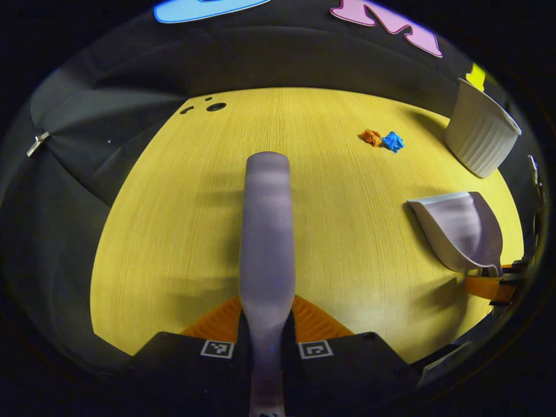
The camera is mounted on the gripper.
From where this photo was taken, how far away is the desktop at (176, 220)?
22.3 centimetres or so.
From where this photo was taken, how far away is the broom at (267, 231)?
11.9 centimetres or so.
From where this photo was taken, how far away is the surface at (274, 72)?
39.2 centimetres or so.
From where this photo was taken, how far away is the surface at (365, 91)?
43.8 centimetres or so.
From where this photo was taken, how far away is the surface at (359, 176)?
25.5 centimetres or so.
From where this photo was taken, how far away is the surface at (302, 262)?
19.3 centimetres or so.
